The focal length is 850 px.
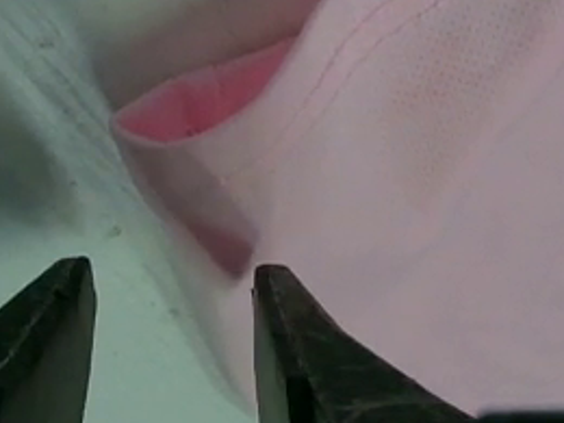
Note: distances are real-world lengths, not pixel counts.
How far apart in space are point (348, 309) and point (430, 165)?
0.170 feet

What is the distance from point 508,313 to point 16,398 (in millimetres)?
193

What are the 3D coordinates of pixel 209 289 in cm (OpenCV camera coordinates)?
(-1.5, 1.6, 17.8)

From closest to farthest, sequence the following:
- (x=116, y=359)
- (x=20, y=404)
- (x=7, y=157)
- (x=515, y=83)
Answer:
(x=20, y=404) < (x=7, y=157) < (x=515, y=83) < (x=116, y=359)

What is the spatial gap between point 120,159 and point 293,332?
55 millimetres

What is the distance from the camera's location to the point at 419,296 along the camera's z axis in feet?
0.73

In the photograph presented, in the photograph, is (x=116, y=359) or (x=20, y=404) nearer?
(x=20, y=404)

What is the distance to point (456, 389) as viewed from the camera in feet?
0.93

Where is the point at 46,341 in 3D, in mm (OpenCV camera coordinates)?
(-30, 16, 106)

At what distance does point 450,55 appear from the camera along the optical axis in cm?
15.1

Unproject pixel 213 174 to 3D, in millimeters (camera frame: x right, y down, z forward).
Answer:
(-12, -6, 146)

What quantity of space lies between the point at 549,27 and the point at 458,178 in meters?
0.04

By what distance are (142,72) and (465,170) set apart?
0.08m

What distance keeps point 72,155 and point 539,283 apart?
156mm

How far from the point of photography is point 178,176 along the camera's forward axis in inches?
5.69

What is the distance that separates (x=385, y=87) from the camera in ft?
0.49

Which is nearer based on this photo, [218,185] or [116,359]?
[218,185]

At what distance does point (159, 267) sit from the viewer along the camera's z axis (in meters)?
0.17

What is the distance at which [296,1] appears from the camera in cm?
13.8

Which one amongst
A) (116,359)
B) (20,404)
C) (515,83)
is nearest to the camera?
(20,404)

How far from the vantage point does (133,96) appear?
13.8 centimetres

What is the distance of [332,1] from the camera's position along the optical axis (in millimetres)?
133

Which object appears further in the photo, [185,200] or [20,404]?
[185,200]
